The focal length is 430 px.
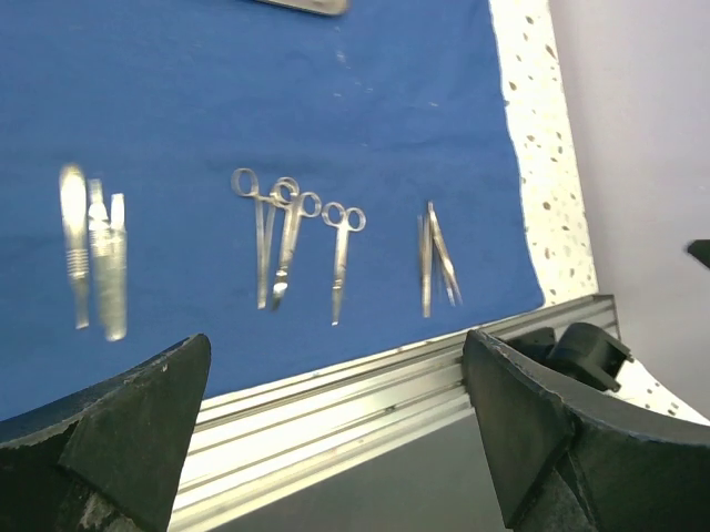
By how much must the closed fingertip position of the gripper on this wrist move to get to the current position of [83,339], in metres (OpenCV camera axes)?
(-0.218, 0.033, 0.199)

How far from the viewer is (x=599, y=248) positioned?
0.787m

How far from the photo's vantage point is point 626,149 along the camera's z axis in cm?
73.8

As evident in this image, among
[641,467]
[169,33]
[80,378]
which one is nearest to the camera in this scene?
[641,467]

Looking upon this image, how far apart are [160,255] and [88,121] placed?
0.126 m

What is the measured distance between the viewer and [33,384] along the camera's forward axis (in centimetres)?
32.8

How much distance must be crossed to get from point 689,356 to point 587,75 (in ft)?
1.689

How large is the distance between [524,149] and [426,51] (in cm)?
22.8

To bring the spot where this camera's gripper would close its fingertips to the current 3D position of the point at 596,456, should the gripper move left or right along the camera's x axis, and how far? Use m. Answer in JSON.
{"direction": "right", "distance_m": 0.047}

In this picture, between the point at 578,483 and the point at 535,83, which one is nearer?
the point at 578,483

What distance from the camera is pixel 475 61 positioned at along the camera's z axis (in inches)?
25.06

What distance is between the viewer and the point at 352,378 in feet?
1.576

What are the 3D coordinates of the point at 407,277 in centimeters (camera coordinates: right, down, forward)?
(5.6, 1.0, 53.3)

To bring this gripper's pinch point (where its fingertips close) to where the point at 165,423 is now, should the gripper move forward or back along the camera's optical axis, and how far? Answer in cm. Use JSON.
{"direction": "back", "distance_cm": 3.5}

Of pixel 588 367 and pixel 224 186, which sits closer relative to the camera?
pixel 224 186

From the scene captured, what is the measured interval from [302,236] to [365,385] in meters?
0.181

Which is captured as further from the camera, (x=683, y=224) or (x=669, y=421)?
(x=683, y=224)

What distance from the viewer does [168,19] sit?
0.407 m

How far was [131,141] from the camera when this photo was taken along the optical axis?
378 millimetres

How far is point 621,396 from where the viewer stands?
480mm

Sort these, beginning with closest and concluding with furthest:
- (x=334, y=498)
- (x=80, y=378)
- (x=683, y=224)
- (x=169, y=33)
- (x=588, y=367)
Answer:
(x=80, y=378), (x=169, y=33), (x=334, y=498), (x=588, y=367), (x=683, y=224)

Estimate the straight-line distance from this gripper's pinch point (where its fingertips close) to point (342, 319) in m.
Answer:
0.332

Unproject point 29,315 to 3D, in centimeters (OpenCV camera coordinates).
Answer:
(-25.7, 3.5, 33.0)

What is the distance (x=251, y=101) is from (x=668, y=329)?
74.8 centimetres

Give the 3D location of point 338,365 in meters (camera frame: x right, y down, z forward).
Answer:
(-0.026, 0.104, 0.472)

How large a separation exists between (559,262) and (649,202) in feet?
0.610

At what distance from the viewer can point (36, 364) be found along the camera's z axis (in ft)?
1.081
